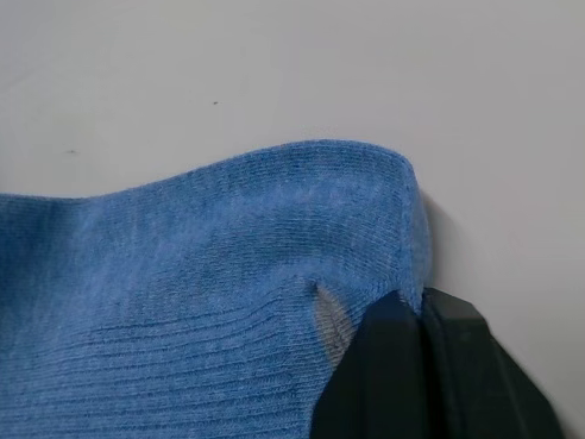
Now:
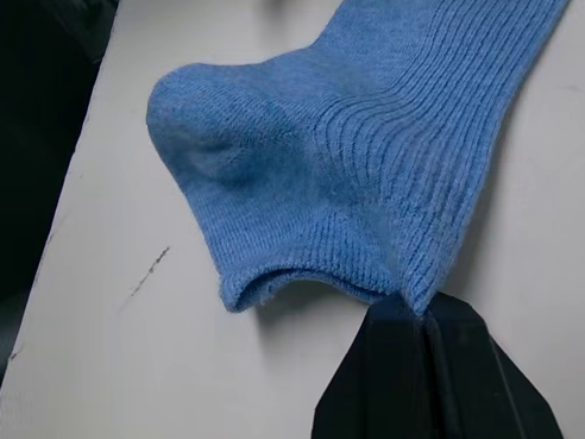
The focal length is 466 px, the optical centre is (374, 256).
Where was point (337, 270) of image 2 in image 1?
moved
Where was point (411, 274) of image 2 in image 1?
moved
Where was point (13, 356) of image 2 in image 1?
out of view
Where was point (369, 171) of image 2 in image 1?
moved
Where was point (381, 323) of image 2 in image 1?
on the gripper
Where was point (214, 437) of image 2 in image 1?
out of view
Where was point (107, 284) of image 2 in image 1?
out of view
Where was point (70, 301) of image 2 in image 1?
out of view
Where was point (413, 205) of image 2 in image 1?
moved
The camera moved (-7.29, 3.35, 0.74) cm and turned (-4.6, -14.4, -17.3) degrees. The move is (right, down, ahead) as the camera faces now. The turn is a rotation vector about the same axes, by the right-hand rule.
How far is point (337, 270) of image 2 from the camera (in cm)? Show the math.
Match in image 1: it moved, so can't triangulate
Depth ≈ 9.8 cm
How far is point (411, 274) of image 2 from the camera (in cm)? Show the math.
Match in image 1: it moved, so can't triangulate
Depth ≈ 9.1 cm
